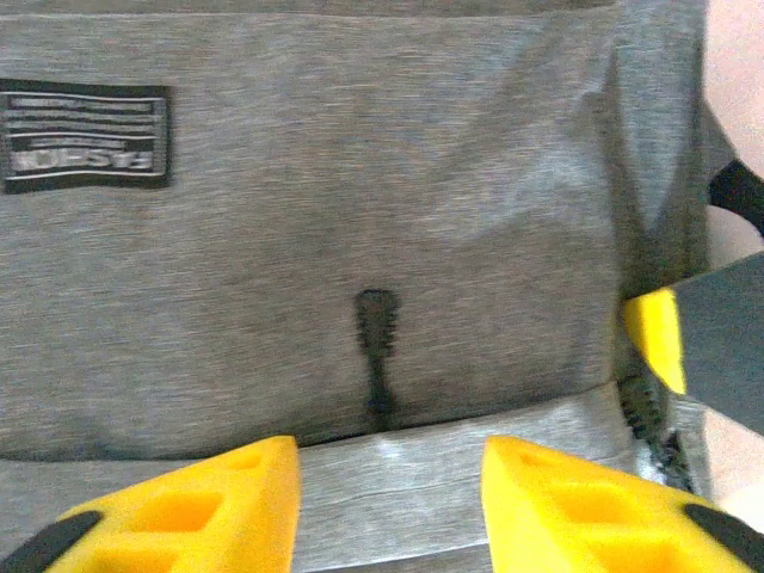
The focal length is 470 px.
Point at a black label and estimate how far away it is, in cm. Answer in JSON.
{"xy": [69, 134], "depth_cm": 14.7}
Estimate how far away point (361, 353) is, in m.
0.160
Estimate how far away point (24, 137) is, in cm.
14.6
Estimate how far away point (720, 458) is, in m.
0.209
